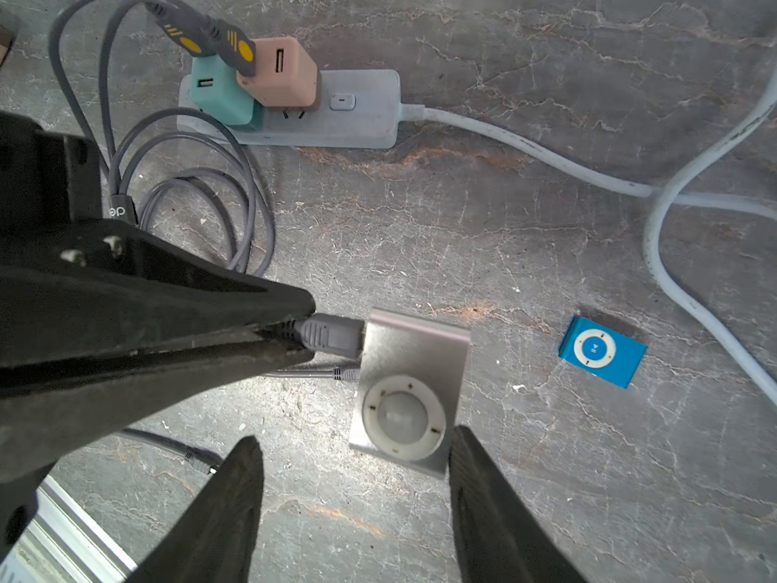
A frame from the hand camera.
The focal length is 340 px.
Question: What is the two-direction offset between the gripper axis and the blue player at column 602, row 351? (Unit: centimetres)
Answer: 15.7 cm to the right; 4.8 cm down

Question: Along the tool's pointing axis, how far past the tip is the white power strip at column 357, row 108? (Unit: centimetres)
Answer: Roughly 19.3 cm

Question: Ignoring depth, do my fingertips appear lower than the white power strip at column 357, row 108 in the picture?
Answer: Yes

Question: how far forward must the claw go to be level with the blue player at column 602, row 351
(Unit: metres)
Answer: Roughly 0.106 m

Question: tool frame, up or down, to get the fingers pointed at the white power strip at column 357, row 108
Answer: Up

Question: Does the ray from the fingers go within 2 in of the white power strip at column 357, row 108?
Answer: No

